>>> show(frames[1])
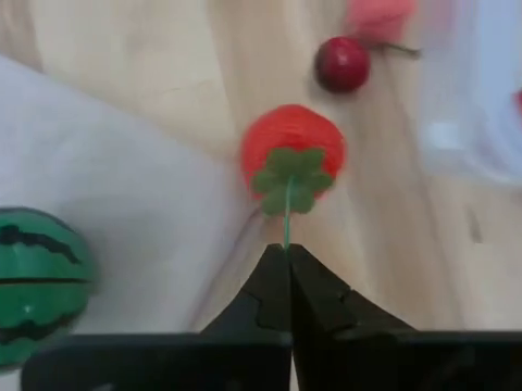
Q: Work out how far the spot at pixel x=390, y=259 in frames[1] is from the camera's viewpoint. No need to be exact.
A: 16 cm
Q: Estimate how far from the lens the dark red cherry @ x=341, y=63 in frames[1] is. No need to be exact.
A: 15 cm
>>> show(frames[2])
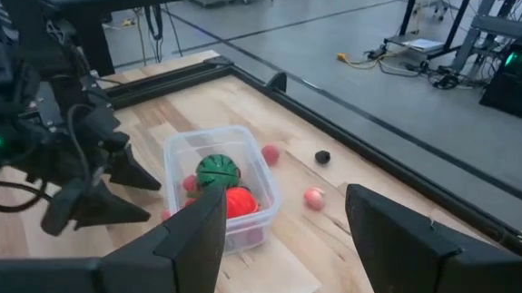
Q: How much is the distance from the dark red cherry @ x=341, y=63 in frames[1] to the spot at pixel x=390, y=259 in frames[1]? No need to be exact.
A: 9 cm
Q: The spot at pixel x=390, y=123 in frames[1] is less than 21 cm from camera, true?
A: Yep
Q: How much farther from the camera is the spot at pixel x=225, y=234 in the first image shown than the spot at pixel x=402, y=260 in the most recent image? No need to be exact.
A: 8 cm
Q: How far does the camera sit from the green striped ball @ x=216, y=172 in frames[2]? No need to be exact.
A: 40 cm
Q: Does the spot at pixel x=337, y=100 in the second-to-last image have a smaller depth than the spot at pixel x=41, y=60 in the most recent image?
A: Yep
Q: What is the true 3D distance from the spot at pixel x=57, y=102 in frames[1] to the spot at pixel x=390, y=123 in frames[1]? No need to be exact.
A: 16 cm
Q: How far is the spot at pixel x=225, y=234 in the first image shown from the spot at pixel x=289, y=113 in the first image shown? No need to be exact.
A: 6 cm
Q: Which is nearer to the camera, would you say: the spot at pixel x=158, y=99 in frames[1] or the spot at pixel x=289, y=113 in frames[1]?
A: The spot at pixel x=289, y=113 in frames[1]
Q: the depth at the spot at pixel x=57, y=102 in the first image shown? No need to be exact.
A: 16 cm
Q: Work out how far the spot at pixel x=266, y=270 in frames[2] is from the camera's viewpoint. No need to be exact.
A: 36 cm
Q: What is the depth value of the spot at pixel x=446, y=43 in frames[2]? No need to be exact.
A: 295 cm
